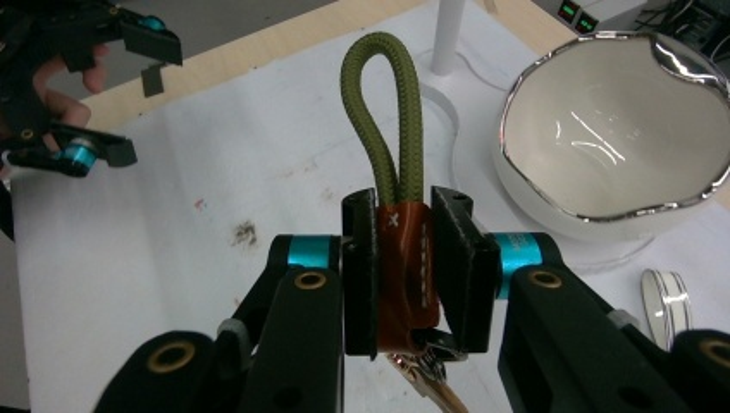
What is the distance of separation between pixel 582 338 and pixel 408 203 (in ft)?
0.163

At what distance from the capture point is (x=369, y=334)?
7.8 centimetres

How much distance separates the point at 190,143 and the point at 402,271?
0.319 m

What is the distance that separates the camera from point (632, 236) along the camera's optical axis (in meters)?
0.224

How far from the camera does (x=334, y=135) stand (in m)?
0.345

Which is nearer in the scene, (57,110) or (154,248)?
(57,110)

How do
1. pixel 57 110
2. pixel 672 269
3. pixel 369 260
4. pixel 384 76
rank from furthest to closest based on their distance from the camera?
pixel 384 76, pixel 672 269, pixel 57 110, pixel 369 260

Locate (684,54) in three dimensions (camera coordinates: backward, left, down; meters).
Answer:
(-0.210, -0.181, -0.086)

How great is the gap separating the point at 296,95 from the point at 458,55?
6.51 inches

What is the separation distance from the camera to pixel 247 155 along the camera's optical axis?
338 millimetres

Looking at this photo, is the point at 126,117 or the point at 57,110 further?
the point at 126,117

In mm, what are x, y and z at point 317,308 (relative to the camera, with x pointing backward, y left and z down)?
(-60, 8, 17)

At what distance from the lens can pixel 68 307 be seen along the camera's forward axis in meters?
0.276

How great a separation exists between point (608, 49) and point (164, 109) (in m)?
0.382

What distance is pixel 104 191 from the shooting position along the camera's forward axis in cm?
32.6

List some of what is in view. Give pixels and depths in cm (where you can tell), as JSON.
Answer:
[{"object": "small ring", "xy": [667, 296]}, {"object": "key strap", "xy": [398, 184], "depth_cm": 10.0}]

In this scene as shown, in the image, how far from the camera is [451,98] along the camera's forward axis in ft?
1.120

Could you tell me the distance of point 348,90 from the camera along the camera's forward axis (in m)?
0.116
